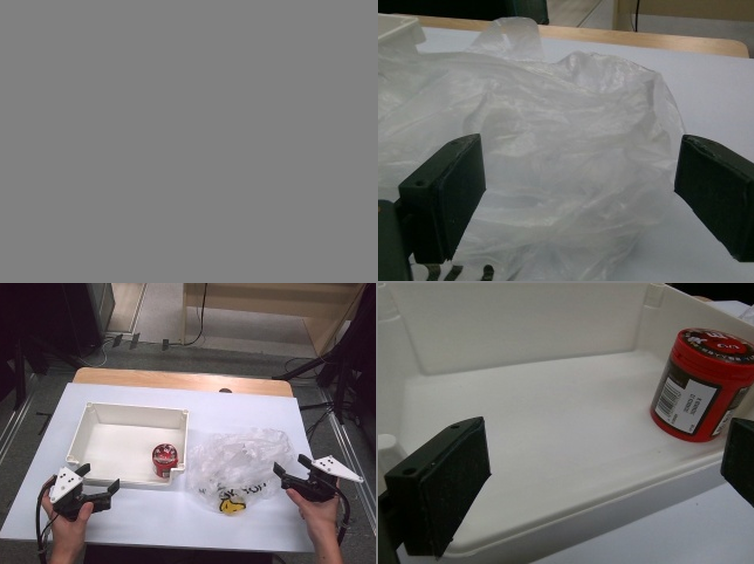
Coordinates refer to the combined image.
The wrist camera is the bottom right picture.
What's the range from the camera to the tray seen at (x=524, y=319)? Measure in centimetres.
The tray seen at (x=524, y=319) sits about 25.6 centimetres away.
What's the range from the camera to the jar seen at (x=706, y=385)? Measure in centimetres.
The jar seen at (x=706, y=385) sits about 18.1 centimetres away.
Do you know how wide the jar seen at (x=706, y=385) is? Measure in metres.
The jar seen at (x=706, y=385): about 0.060 metres.
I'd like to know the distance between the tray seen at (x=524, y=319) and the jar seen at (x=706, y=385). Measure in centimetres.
The distance is about 18.2 centimetres.
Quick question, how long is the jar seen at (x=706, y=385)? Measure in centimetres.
It measures roughly 9.1 centimetres.
